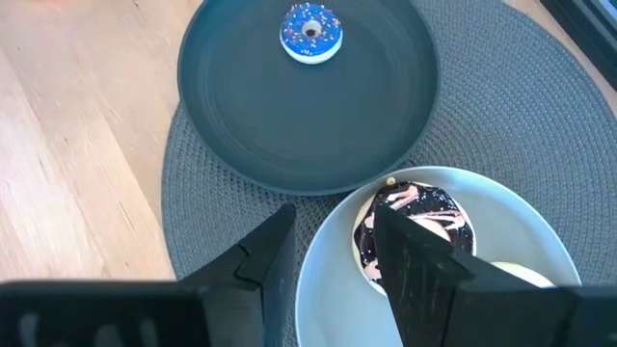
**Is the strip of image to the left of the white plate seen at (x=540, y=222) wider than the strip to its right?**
yes

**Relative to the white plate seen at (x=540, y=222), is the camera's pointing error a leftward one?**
yes

